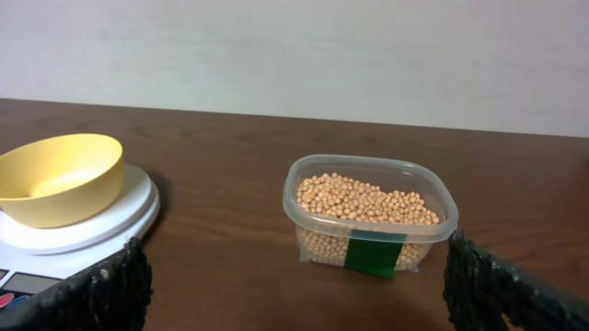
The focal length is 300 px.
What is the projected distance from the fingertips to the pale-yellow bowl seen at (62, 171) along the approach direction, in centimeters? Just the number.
22.3
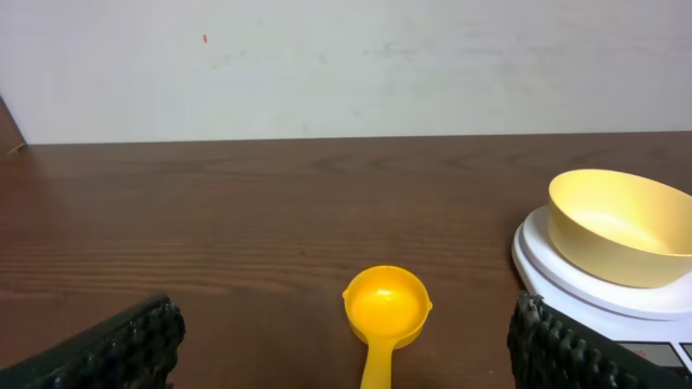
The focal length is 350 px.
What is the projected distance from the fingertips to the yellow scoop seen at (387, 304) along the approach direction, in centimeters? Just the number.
15.0
